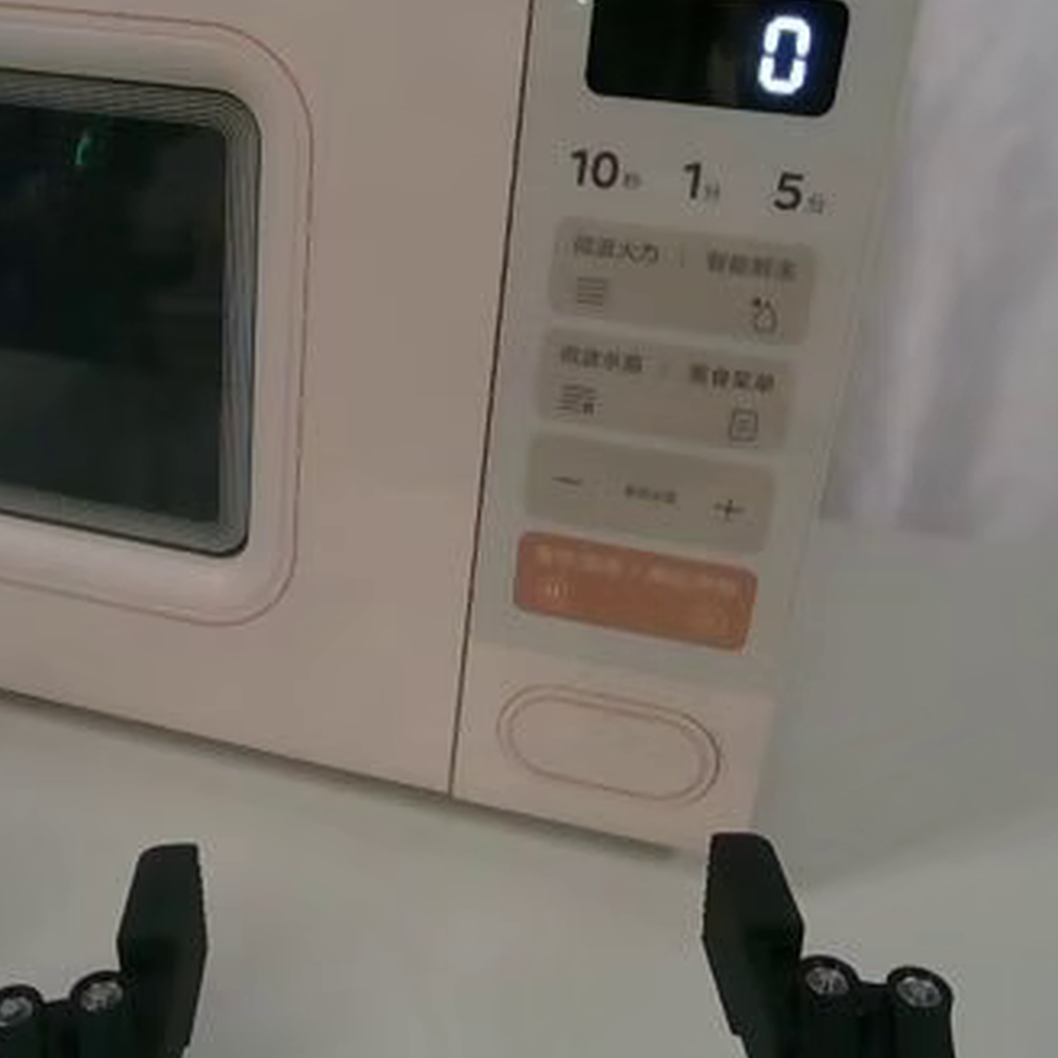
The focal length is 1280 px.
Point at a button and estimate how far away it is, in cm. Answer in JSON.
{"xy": [572, 737], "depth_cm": 33.5}
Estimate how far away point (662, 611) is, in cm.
31.4
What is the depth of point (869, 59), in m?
0.26
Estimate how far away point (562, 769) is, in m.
0.34
